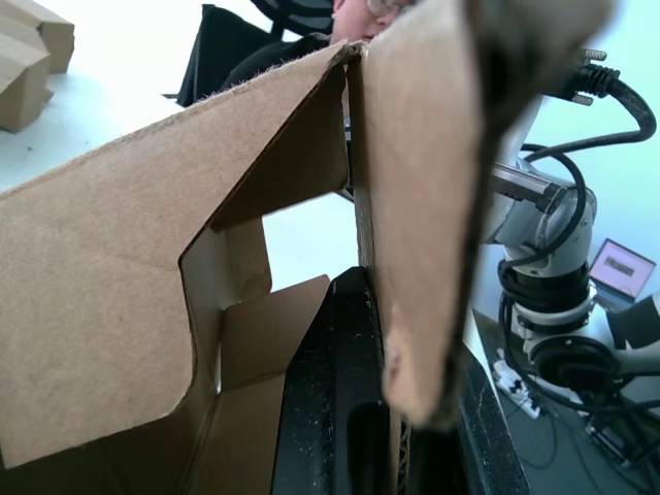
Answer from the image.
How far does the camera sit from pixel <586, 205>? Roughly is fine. From where the picture was taken, pixel <586, 205> is about 25 cm away.
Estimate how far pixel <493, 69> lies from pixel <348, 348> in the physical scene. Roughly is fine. The segment joining pixel <348, 348> and pixel <493, 69> has a length of 5 cm.
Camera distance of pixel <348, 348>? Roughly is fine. The distance from the camera to pixel <348, 348> is 6 cm.
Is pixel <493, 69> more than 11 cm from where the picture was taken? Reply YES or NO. NO
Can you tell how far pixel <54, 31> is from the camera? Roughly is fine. Seen from the camera, pixel <54, 31> lies at a depth of 50 cm.
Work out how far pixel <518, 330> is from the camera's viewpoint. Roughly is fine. The camera sees pixel <518, 330> at a depth of 36 cm.
